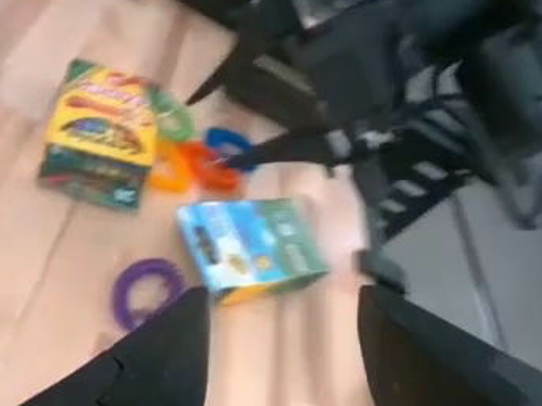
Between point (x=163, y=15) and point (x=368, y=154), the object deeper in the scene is point (x=163, y=15).
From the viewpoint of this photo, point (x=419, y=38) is 31 centimetres away.
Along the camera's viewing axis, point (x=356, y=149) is 34 centimetres out.
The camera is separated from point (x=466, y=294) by 230 centimetres.
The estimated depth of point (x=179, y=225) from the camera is 39 centimetres.
